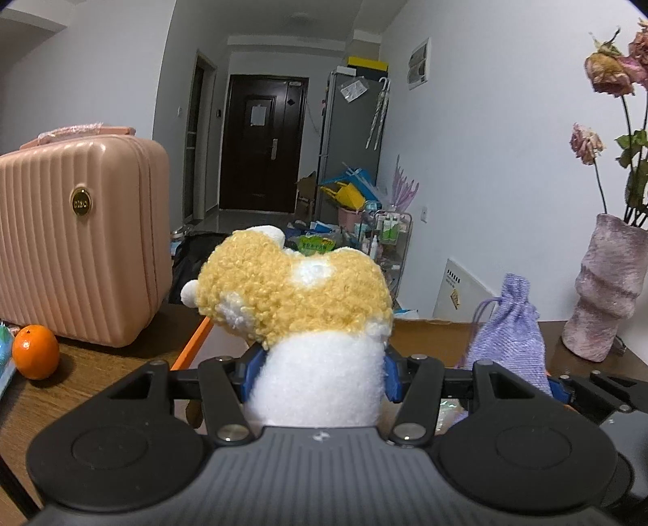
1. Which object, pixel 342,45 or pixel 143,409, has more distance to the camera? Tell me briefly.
I think pixel 342,45.
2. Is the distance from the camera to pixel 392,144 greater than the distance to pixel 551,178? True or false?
True.
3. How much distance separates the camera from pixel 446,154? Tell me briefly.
1.41 meters.
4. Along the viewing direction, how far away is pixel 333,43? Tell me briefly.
Estimated at 3.39 meters.
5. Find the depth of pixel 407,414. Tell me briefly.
Close to 0.07 meters.
